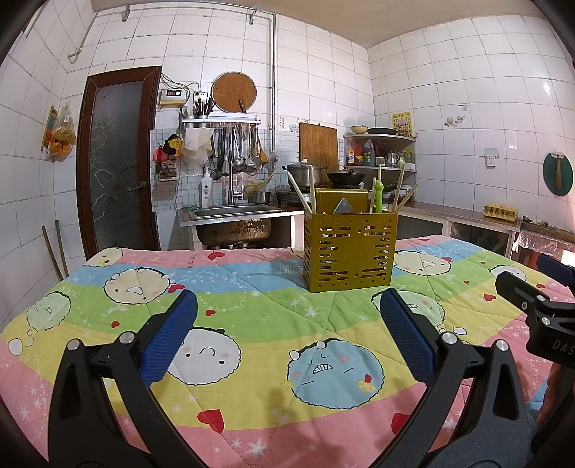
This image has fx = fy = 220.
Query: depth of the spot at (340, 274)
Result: 35 centimetres.
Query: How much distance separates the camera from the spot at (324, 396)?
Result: Roughly 15 centimetres.
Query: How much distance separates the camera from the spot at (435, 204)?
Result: 179 centimetres or so.
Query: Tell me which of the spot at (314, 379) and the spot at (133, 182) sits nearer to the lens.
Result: It looks like the spot at (314, 379) is nearer.
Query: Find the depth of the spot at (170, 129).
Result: 131 centimetres from the camera.
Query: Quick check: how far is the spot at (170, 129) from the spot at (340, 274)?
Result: 154 centimetres
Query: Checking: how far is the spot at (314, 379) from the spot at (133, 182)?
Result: Best guess: 163 centimetres.
